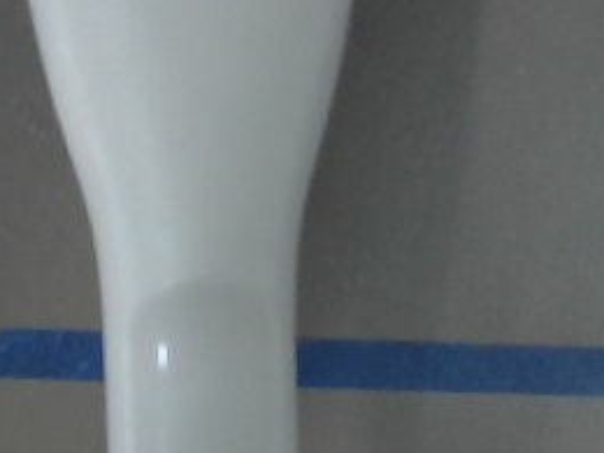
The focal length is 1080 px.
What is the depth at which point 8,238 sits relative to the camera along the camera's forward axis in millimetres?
177

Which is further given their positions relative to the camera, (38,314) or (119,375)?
(38,314)

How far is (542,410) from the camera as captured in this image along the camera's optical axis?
207 millimetres

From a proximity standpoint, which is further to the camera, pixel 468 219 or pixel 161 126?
pixel 468 219

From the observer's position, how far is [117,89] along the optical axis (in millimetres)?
121

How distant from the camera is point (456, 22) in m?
0.18

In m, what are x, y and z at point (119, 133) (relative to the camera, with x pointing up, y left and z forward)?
(0.011, 0.021, 0.123)

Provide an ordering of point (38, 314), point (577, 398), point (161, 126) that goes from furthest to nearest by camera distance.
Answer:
point (577, 398) → point (38, 314) → point (161, 126)

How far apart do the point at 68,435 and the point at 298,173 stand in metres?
0.09

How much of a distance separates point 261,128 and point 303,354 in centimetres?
7.5

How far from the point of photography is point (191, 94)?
122 mm

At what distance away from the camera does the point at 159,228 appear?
12.5 centimetres

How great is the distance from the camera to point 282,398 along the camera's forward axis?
0.13 m

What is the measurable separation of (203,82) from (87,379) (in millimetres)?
83

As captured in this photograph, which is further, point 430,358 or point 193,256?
point 430,358

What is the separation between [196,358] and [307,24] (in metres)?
0.04

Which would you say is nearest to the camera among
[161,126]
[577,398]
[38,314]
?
[161,126]

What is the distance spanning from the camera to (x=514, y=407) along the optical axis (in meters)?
0.21

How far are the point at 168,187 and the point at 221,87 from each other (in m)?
0.01

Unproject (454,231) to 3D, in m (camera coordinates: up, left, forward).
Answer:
(-0.001, -0.025, 0.191)

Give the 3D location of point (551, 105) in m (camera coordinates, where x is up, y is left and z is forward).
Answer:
(0.019, -0.040, 0.187)

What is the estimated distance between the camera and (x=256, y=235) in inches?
5.04

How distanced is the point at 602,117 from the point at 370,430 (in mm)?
67
